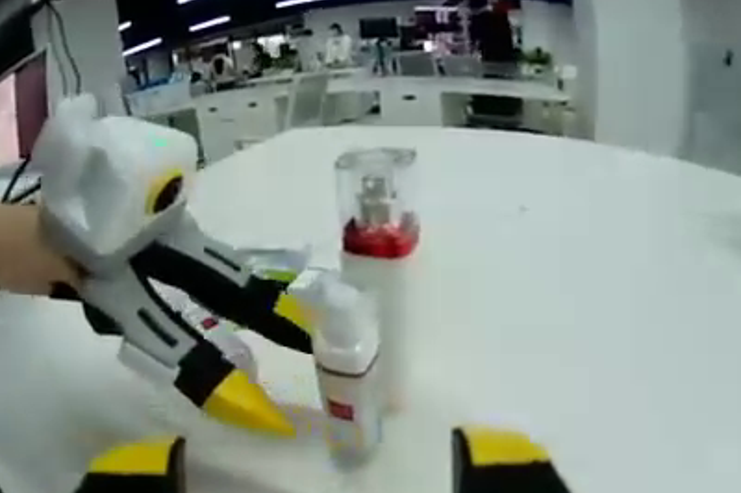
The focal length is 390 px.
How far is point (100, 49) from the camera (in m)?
3.657
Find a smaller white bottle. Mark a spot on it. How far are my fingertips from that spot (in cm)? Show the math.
Where the fingertips would meet: pixel (350, 421), depth ~ 12.8 cm
Smaller white bottle: pixel (345, 325), depth ~ 17.2 cm
Ahead = object depth - fingertip depth = 17.2 - 12.8 = 4.4 cm
Right of the fingertips ~ 0.1 cm
Down from the fingertips ~ -2.8 cm
Distance = sqrt(ahead**2 + right**2 + down**2) = sqrt(4.4**2 + 0.1**2 + (-2.8)**2) = 5.2 cm
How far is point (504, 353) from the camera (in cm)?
27.6
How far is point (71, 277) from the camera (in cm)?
17.7
